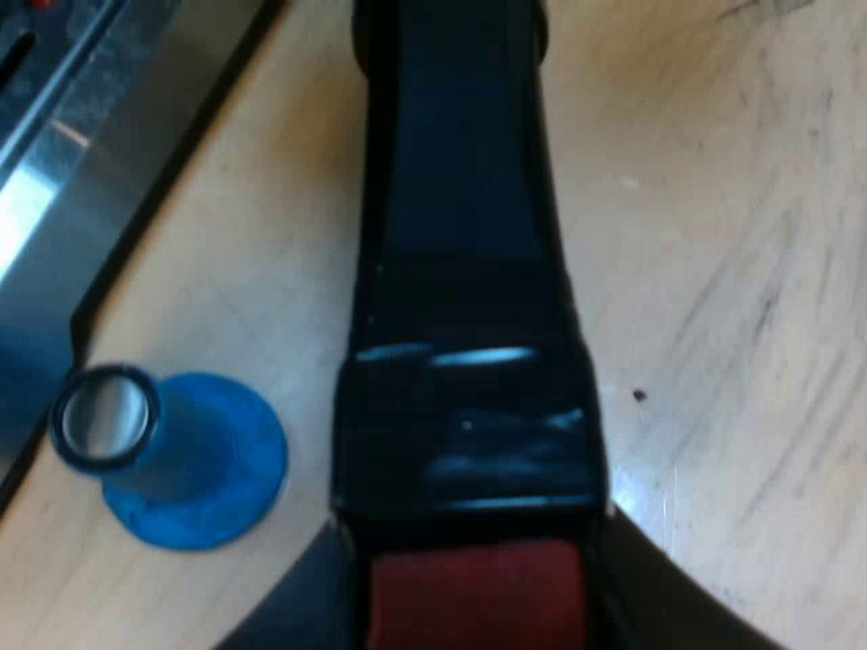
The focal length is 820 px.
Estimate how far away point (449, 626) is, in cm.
7.2
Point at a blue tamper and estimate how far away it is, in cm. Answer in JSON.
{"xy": [184, 450], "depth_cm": 19.1}
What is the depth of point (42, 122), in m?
0.212
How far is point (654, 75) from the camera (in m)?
0.275
